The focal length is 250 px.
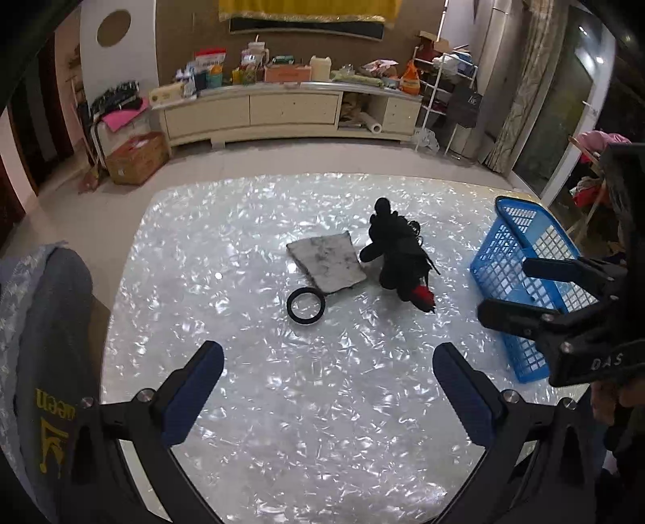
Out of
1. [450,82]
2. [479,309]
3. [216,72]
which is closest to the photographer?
[479,309]

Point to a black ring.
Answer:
(305, 305)

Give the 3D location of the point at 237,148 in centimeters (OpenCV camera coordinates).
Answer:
(-55.5, -76.5, 134.9)

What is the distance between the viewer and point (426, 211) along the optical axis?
1.453 feet

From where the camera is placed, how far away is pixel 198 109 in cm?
107.6

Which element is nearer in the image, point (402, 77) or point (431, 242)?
point (431, 242)

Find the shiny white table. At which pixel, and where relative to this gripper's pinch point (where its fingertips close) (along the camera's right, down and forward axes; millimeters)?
[323,423], offset (-3, 121, 85)

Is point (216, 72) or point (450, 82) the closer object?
point (216, 72)

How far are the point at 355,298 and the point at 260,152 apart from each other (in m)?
1.330

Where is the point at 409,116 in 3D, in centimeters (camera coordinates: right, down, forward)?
(59.2, -109.2, 144.0)

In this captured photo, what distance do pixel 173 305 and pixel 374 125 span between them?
1682mm

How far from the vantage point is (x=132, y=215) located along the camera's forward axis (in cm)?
95.1

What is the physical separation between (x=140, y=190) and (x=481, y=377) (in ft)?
5.163

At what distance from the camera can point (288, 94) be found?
1171 mm

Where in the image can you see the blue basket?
(520, 258)

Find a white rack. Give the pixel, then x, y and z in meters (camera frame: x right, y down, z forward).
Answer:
(448,93), at (0.827, -1.200, 1.203)

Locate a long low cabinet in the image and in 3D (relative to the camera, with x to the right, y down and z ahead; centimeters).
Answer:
[282,109], at (-26.1, -97.0, 124.7)

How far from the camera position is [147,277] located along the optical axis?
0.941ft

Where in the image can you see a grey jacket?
(44, 343)

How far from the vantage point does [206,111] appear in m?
1.109

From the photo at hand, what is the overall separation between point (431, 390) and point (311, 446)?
0.484 ft

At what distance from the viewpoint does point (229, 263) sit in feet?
1.051

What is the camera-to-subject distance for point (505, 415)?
0.174ft
